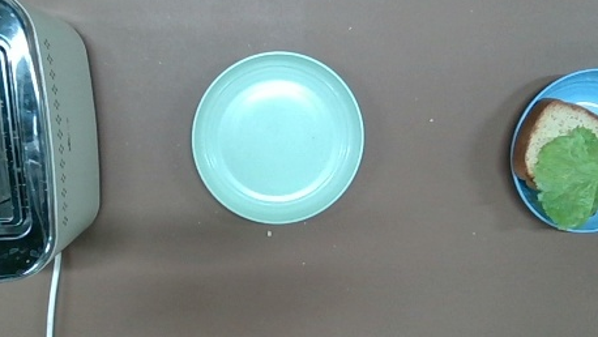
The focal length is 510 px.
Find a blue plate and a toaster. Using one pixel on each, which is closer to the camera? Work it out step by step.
Blue plate: at (278, 133), depth: about 59.9 cm
Toaster: at (3, 65), depth: about 40.5 cm
Depths: 40.5 < 59.9
Answer: toaster
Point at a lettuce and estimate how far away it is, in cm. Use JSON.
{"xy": [580, 170], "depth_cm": 57.3}
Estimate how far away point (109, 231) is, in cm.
61.4
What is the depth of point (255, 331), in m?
0.640
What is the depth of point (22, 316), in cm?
62.3
